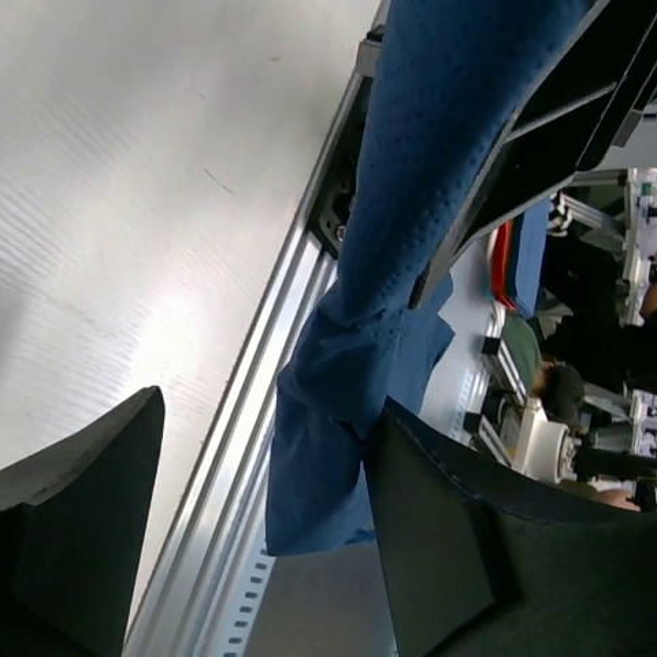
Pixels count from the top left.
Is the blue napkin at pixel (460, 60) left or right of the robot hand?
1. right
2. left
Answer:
1.
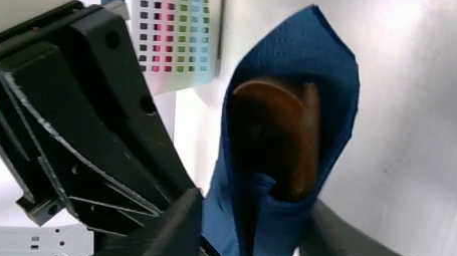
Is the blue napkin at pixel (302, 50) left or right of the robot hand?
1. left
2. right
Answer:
2.
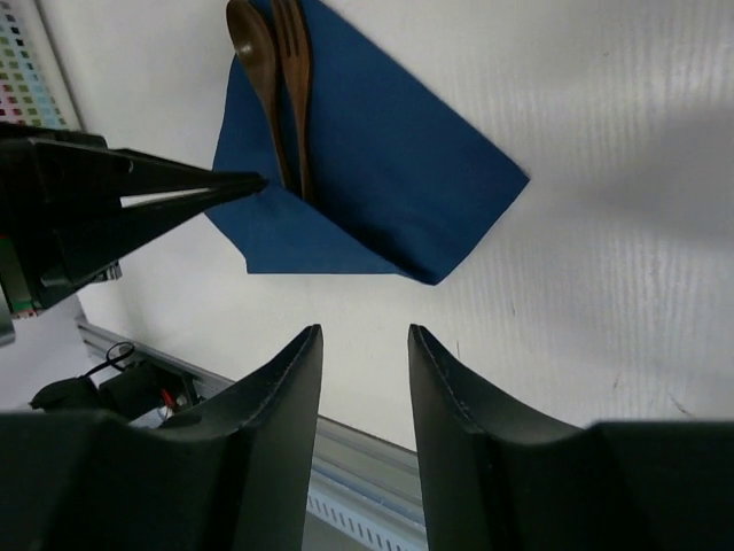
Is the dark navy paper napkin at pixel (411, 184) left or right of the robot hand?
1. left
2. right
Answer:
2.
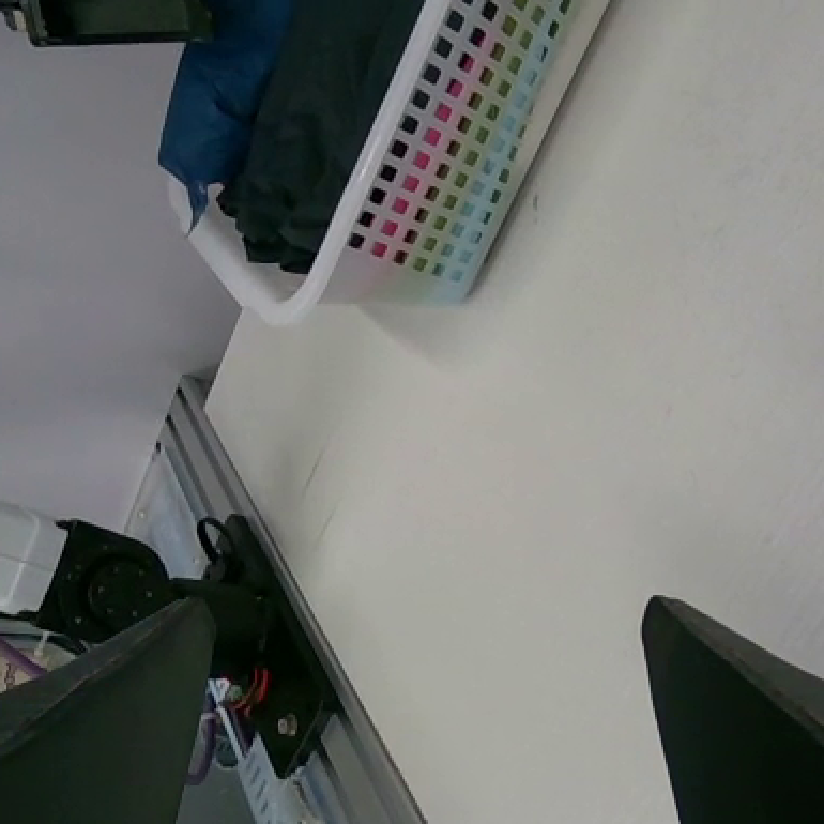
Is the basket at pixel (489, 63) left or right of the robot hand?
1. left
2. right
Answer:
2.
